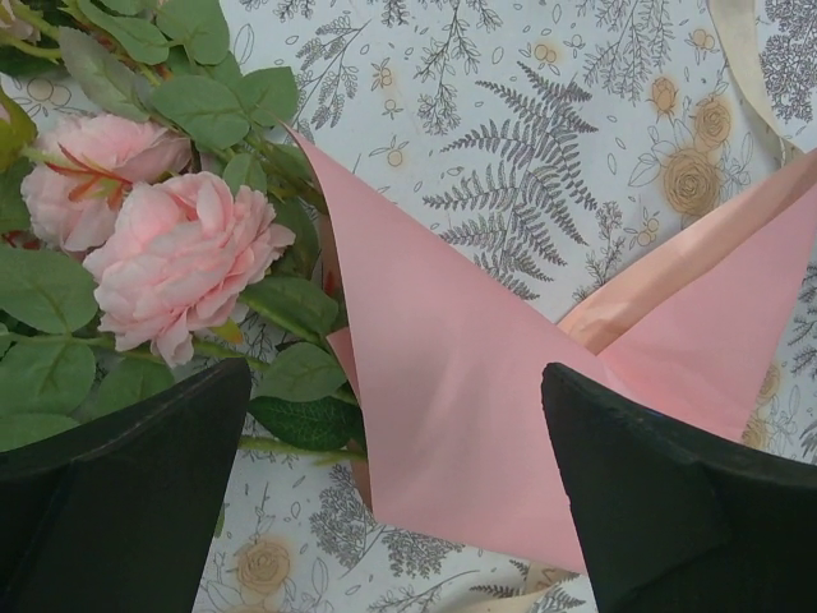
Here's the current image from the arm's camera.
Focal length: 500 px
Prompt: Relative to the hand, does the cream ribbon at pixel x=744, y=63 fall on the left or right? Tell me briefly.
Response: Right, that's it.

Prompt: Find the distance between the cream ribbon at pixel x=744, y=63 and the camera. (in centimeters) Tell me briefly.
Response: I'd say 31.2 centimetres.

